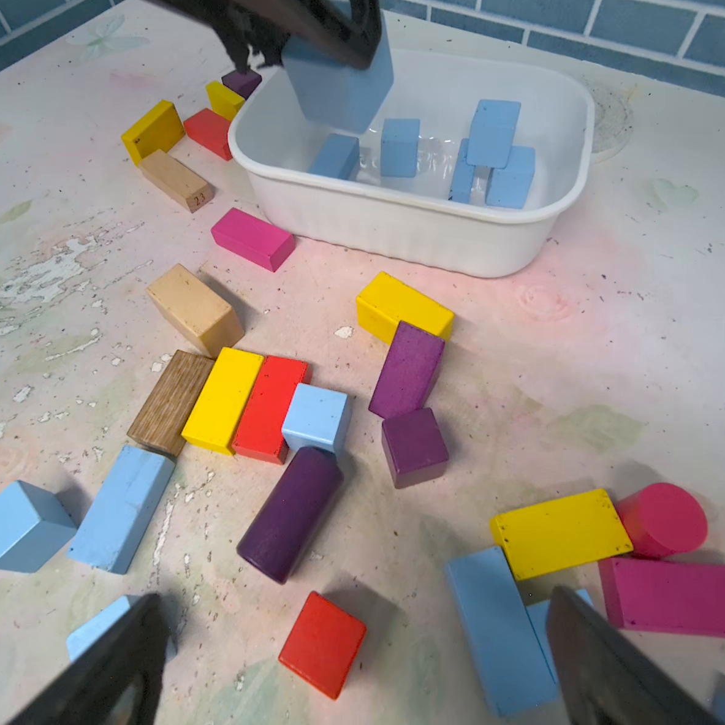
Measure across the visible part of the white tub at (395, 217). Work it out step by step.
Actual size ~ 17.0 cm
Edges: (394, 257), (422, 51)
Size in pixels = sqrt((422 - 394)**2 + (257 - 51)**2) = 208 px
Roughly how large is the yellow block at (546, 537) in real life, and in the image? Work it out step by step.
Actual size ~ 6.0 cm
Edges: (503, 549), (619, 519)
Size in pixels = sqrt((619 - 503)**2 + (549 - 519)**2) = 120 px
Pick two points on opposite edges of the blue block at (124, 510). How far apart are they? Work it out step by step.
Actual size ~ 3.2 cm
Edges: (95, 497), (149, 522)
Size in pixels = sqrt((149 - 95)**2 + (522 - 497)**2) = 60 px
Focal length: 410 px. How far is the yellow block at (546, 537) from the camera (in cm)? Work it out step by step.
Depth = focal length * actual size / size in pixels = 410 * 6.0 / 120 = 20.5 cm
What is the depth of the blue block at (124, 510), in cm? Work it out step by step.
Depth = focal length * actual size / size in pixels = 410 * 3.2 / 60 = 21.9 cm
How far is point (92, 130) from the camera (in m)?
0.427
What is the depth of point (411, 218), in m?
0.272
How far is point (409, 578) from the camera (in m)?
0.214
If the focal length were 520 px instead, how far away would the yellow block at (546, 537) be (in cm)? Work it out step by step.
Depth = focal length * actual size / size in pixels = 520 * 6.0 / 120 = 26.0 cm
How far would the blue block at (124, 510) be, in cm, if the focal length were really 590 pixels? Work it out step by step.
Depth = focal length * actual size / size in pixels = 590 * 3.2 / 60 = 31.5 cm
